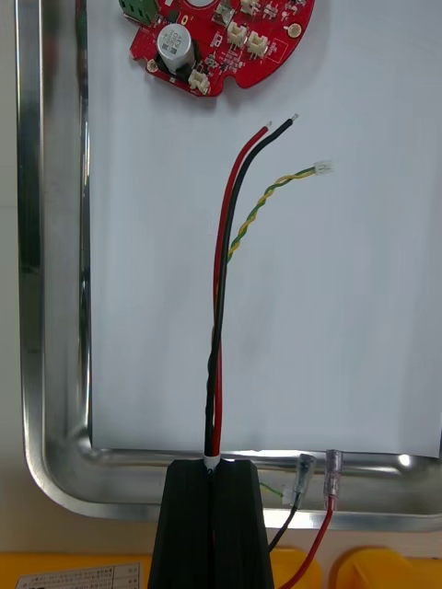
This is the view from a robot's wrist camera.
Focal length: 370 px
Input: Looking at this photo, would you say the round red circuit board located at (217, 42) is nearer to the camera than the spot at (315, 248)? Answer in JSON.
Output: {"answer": true}
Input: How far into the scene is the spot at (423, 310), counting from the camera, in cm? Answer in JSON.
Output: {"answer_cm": 21.1}
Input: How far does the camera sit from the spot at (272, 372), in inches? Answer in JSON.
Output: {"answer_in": 8.4}
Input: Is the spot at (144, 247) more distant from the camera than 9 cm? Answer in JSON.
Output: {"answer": true}
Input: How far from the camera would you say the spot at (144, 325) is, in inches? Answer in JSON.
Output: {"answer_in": 8.2}
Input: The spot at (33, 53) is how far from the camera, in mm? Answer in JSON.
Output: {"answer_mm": 156}
